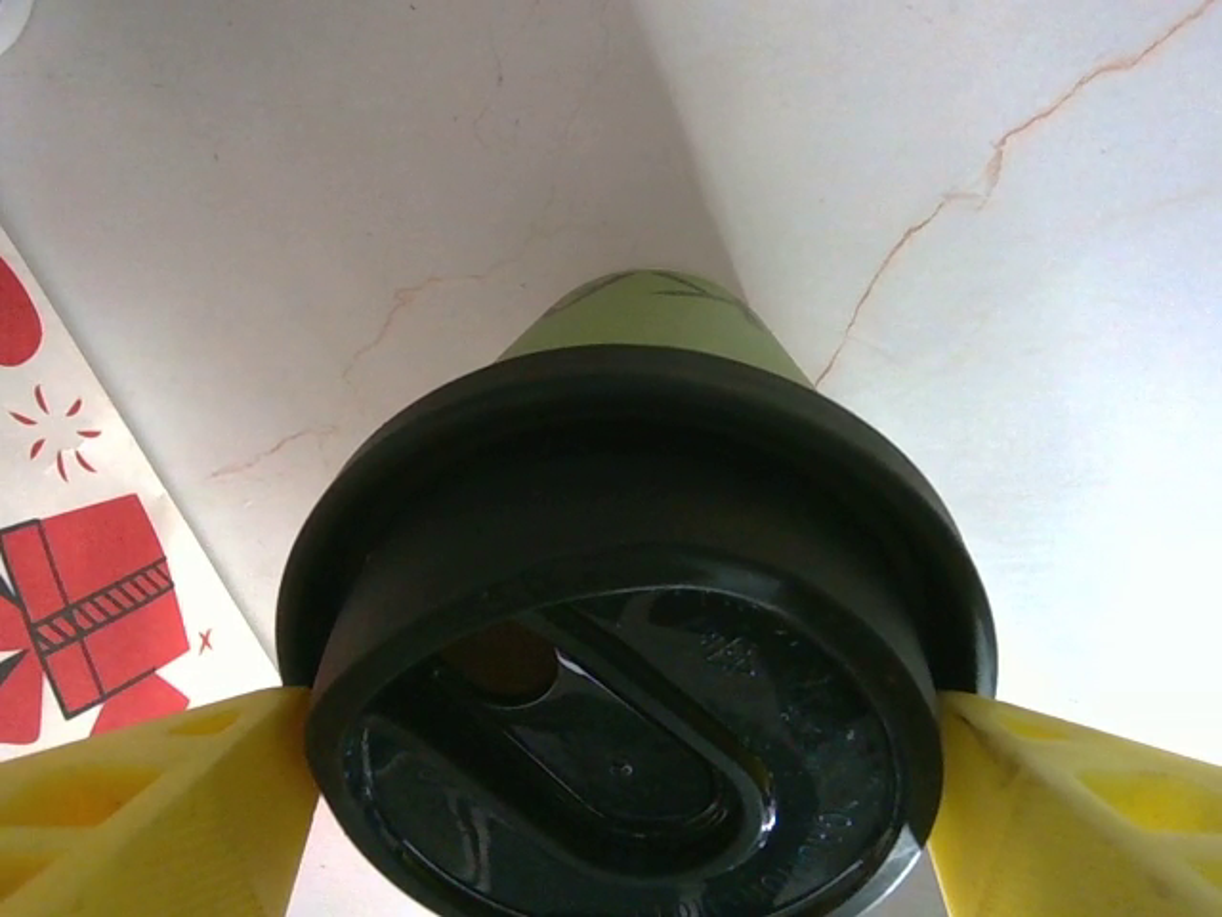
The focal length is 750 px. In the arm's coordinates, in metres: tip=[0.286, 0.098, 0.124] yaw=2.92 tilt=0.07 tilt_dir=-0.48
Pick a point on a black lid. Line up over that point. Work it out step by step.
Black lid: pixel (631, 707)
Going straight down, the gripper lands at: (618, 726)
Offset right in the image ≈ 0.001 m
Offset up in the image ≈ 0.013 m
Image right, in the arm's axes = (cos(yaw), sin(yaw)) = (cos(2.92), sin(2.92)) = (-0.976, 0.220)
Image up, in the arm's axes = (-sin(yaw), cos(yaw)) = (-0.220, -0.976)
Move = offset right × image right + offset up × image up = 0.001 × (-0.976, 0.220) + 0.013 × (-0.220, -0.976) = (-0.004, -0.012) m
Target = tip + move = (0.286, 0.098) + (-0.004, -0.012) = (0.282, 0.086) m
Distance to move = √((-0.004)² + (-0.012)²) = 0.013 m
Lined up to begin with (within 0.02 m)? 0.013 < 0.02, so yes
